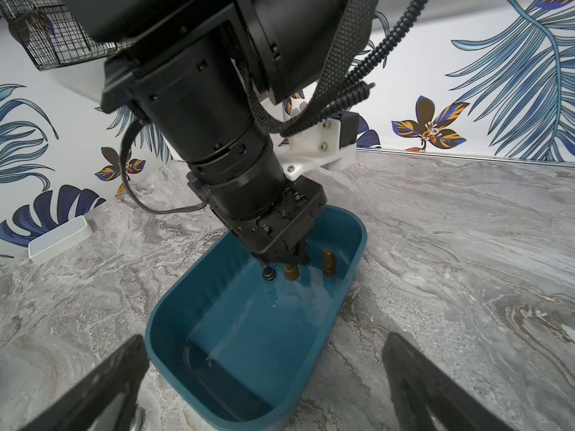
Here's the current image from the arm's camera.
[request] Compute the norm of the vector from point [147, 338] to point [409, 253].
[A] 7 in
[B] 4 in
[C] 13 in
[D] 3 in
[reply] C
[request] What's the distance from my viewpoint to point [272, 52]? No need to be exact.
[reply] 5 in
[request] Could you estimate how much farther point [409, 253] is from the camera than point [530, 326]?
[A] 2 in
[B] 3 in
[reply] B
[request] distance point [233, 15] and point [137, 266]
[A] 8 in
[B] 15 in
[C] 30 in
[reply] B
